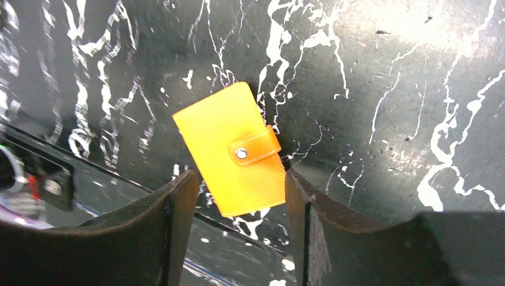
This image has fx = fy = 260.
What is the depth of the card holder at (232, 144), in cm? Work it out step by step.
Actual size ≈ 10.3 cm
Edge pixels: (209, 96), (264, 207)
Size in pixels = √((264 - 209)² + (207 - 96)²) = 124 px
Distance = focal length · actual size / size in pixels = 260 · 10.3 / 124 = 21.6 cm
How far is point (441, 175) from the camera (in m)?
0.186
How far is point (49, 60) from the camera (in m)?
0.277
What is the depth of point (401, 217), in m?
0.203
